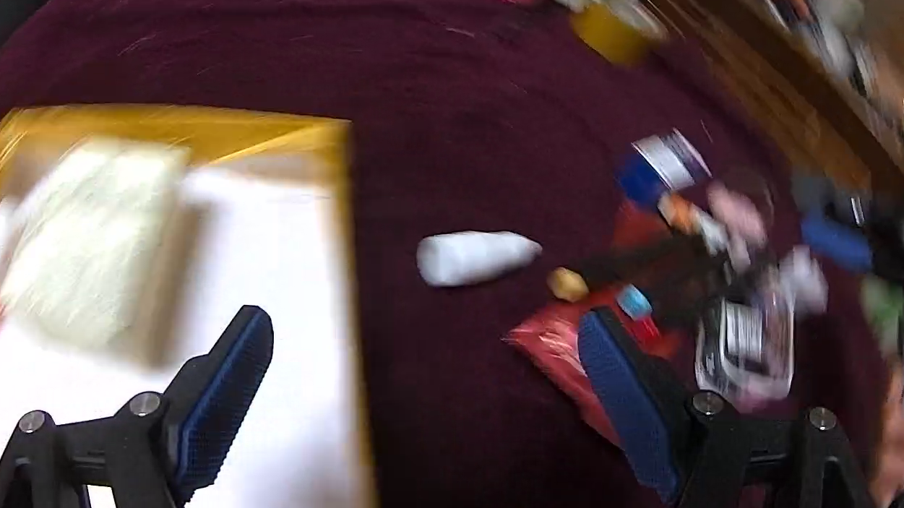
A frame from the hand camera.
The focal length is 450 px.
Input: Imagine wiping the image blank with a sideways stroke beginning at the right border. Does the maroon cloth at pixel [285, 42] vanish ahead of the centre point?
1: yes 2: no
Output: 2
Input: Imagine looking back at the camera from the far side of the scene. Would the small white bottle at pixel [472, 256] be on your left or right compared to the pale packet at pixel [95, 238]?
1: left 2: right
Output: 1
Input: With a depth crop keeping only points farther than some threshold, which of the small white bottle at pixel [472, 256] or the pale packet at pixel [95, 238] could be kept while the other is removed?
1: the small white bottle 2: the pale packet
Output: 1
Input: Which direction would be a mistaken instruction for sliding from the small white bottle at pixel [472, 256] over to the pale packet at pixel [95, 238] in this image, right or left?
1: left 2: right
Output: 2
